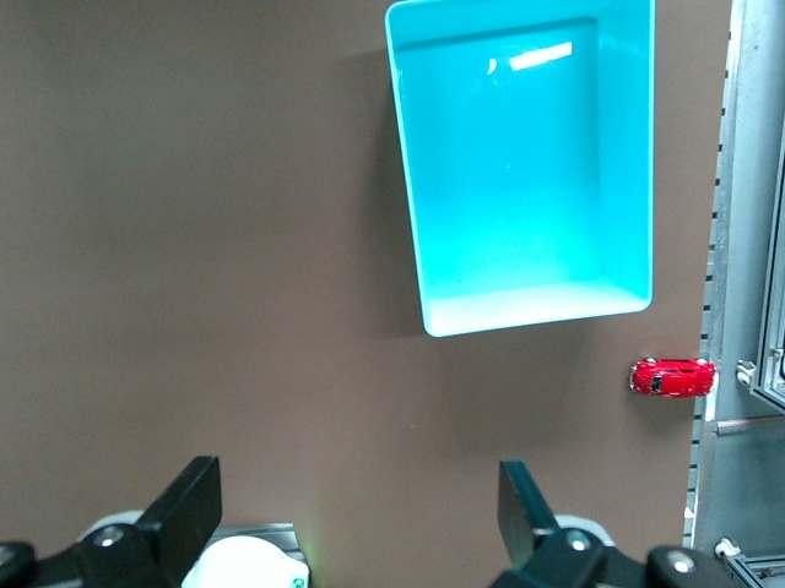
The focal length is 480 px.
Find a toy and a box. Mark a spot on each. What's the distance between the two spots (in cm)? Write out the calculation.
Toy: pixel (671, 376), depth ≈ 60.1 cm
Box: pixel (529, 170), depth ≈ 55.6 cm
Difference in the image plane ≈ 31.7 cm
Depth difference = 60.1 − 55.6 = 4.5 cm
Straight-line distance = √(difference in the image plane² + depth difference²) = √(31.7² + 4.5²) = 32.0 cm
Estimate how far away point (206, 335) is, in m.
0.61
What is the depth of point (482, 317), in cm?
52.7
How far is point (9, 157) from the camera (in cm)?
54.7
